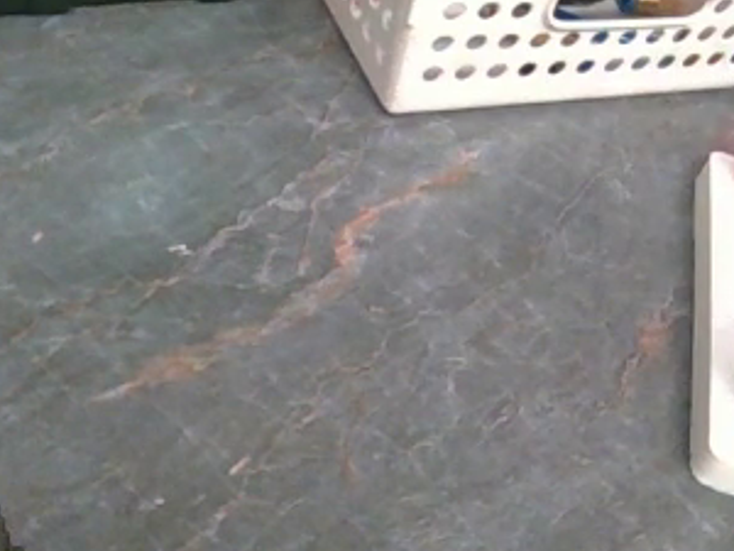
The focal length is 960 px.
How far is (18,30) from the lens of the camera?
39.3cm

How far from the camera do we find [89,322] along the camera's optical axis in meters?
0.30

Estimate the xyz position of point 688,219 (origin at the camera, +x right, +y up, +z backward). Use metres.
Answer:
(0.134, 0.023, -0.387)

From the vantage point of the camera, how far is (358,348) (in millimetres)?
313

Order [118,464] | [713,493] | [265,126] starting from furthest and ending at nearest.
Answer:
1. [265,126]
2. [713,493]
3. [118,464]

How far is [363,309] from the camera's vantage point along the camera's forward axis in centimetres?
32.4

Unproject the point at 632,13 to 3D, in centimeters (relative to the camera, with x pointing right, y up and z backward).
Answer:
(11.8, 11.6, -41.1)

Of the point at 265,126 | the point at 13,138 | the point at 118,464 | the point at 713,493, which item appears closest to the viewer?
the point at 118,464

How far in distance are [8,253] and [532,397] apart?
17.4cm

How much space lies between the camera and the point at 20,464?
0.876 feet

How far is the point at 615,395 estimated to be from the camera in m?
0.32

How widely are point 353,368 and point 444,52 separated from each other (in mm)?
141

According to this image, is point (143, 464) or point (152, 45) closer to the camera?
point (143, 464)

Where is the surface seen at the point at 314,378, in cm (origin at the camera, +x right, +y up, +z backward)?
(-1.6, -3.2, -30.2)

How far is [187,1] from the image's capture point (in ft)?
1.40

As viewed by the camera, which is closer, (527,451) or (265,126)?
(527,451)

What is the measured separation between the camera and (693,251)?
0.38 m

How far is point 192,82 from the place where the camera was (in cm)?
39.1

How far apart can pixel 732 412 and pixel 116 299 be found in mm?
201

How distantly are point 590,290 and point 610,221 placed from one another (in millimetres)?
43

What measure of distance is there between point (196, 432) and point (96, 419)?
0.092ft

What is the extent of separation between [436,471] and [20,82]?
218 mm

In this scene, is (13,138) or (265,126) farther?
(265,126)
